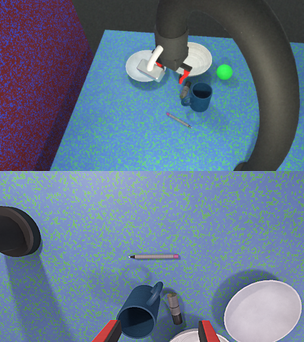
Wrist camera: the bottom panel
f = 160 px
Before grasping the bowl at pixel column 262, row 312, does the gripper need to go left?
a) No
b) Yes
a
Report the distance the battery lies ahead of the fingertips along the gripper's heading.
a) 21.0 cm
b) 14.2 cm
a
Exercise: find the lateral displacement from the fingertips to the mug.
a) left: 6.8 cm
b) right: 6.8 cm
a
